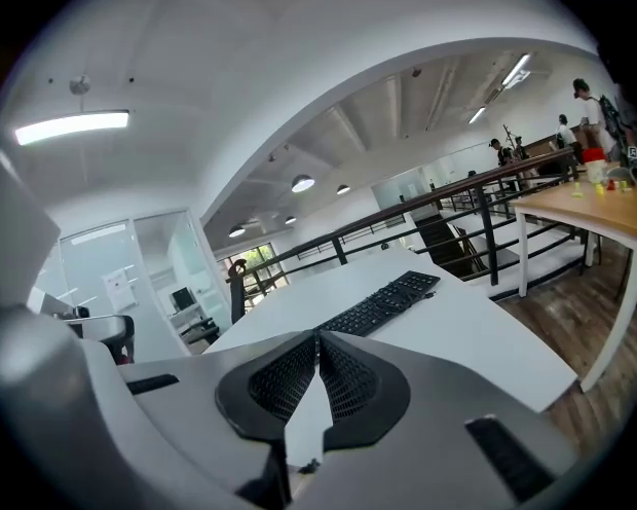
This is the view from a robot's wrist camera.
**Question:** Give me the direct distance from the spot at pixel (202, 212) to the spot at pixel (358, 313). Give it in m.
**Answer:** 2.72

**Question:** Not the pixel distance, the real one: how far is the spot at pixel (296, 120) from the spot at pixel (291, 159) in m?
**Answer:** 3.15

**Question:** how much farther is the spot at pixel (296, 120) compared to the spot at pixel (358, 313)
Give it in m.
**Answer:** 0.81

